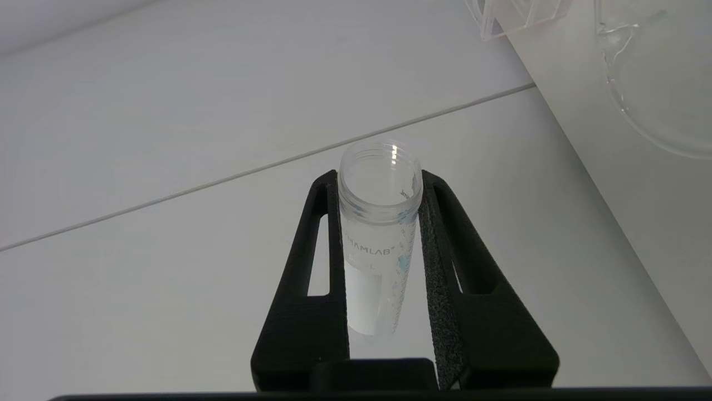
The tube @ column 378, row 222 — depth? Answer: 0.119 metres
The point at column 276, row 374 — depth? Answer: 0.065 metres
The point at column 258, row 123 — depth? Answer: 0.488 metres
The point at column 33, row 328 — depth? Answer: 0.465 metres
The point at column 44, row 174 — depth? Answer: 0.537 metres
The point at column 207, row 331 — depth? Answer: 0.409 metres
